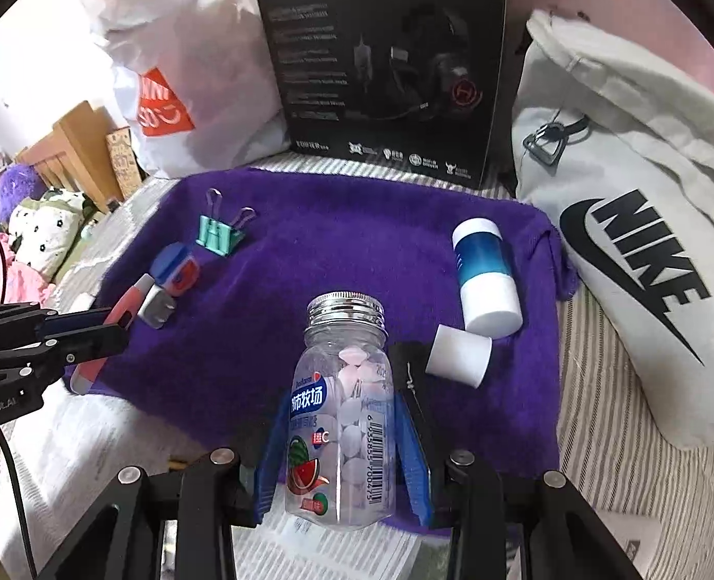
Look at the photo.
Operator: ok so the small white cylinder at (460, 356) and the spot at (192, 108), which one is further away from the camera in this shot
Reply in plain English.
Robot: The spot at (192, 108).
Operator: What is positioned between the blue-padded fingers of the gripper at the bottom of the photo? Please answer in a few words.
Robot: A clear bottle of round candies.
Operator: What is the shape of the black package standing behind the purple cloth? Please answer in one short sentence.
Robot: The black package is rectangular.
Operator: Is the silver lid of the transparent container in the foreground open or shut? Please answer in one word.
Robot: Shut
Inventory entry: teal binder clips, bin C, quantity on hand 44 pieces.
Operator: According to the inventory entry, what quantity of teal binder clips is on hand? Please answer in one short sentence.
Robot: The quantity on hand is 44 pieces.
